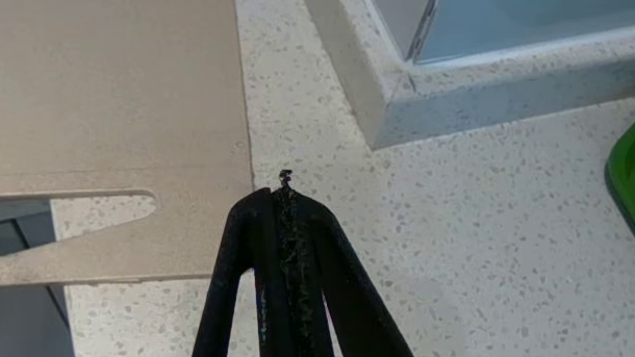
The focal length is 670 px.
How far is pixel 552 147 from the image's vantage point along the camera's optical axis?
15.57 inches

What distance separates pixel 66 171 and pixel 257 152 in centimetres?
10.2

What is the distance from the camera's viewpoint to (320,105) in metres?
0.387

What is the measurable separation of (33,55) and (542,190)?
0.958 ft

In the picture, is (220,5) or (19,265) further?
(220,5)

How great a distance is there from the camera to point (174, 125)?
36.3 centimetres

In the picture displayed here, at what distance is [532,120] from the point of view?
15.90 inches

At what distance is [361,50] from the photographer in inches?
13.98

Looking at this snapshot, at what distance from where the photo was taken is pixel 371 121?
0.367 meters

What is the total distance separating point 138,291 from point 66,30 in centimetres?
17.2

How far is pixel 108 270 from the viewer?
0.313 m

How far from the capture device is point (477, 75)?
1.178ft

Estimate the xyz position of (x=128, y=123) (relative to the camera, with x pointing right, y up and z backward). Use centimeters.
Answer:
(-10.4, 3.0, -35.9)

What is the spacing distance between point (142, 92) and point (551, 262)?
0.766 ft

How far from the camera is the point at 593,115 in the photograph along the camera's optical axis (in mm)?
413

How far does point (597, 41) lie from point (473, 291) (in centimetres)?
15.0

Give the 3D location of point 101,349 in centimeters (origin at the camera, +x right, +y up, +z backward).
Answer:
(-10.0, -7.9, -29.5)

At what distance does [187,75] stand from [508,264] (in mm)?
199

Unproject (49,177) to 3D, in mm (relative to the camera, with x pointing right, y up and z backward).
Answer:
(-140, 1, -334)
